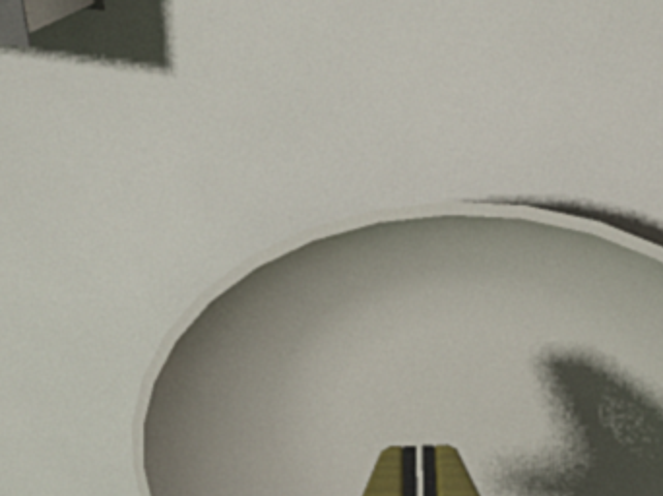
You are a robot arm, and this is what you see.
Between point [530, 229] and the bowl near [543, 398], the nearer to the camera turns out to be point [530, 229].
Checking point [427, 210] against point [229, 115], the farther from the camera turns out to be point [229, 115].
Between the bowl near [543, 398] and point [410, 285], the distance is 2 inches.
Seen from the camera, point [270, 477] lies at a depth of 10 inches.
Point [410, 285] lies at roughly 8 inches from the camera.
